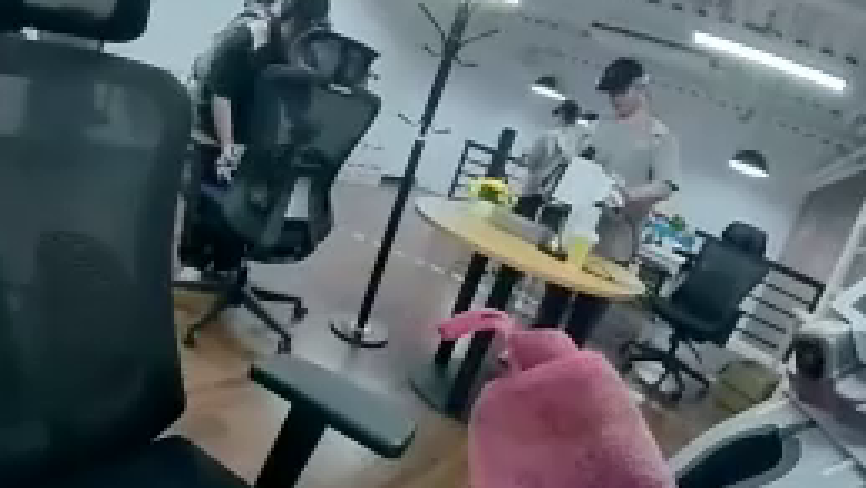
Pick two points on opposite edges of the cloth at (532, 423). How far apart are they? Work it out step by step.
Real span: about 6.6 cm
Opposite edges: (469, 434), (637, 406)
Apparent span = sqrt((637 - 469)^2 + (434 - 406)^2) = 170 px
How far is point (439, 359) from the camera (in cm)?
209.5
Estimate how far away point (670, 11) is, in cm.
401.7
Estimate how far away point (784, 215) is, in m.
4.24
